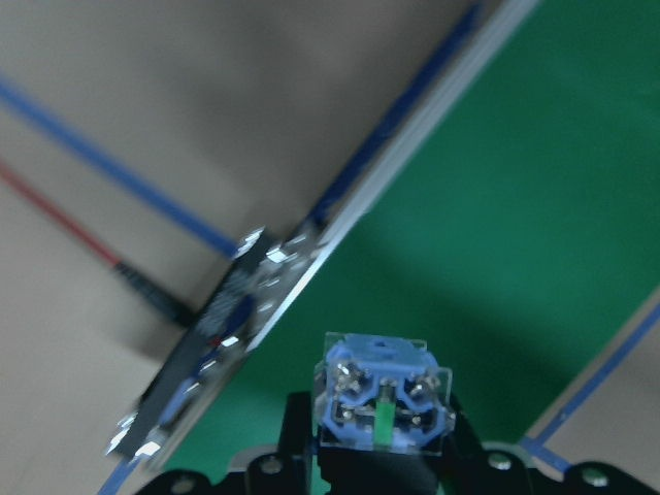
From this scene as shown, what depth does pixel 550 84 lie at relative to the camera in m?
0.206

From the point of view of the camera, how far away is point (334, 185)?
10.88 inches

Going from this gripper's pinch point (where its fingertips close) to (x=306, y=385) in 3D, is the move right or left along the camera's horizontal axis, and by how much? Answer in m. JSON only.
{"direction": "left", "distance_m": 0.025}

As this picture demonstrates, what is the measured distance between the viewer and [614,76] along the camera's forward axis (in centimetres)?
20.9

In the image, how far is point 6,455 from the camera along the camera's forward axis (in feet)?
0.964

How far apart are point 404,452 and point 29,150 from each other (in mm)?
240

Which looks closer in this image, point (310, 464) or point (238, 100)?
point (310, 464)

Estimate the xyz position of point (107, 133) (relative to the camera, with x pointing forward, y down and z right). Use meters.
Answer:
(0.252, -0.061, -0.119)

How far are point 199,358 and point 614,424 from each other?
31.4 centimetres

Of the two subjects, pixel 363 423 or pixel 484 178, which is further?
pixel 484 178

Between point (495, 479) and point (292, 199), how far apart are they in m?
0.197

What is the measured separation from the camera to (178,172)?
10.33 inches

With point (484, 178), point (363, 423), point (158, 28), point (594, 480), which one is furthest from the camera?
point (158, 28)

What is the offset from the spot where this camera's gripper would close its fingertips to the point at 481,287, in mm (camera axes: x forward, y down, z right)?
(67, -39, 58)

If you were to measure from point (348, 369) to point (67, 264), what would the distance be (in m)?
0.208

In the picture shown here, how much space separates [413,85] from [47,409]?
0.950ft

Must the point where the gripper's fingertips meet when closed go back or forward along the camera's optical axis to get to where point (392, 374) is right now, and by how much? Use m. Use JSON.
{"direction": "back", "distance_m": 0.033}

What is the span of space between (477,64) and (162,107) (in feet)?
0.523

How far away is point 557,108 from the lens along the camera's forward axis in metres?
0.209

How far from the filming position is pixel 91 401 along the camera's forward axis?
29.2 centimetres

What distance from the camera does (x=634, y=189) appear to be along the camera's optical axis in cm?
22.5

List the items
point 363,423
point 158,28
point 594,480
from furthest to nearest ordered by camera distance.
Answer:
point 158,28
point 363,423
point 594,480

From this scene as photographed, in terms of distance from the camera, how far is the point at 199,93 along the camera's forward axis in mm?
253

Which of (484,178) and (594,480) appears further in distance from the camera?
(484,178)

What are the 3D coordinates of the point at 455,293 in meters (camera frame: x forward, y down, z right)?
(0.226, 0.021, 0.058)

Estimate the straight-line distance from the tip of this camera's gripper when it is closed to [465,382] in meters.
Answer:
0.097

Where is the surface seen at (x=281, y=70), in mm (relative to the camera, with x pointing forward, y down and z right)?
(256, -96, -28)
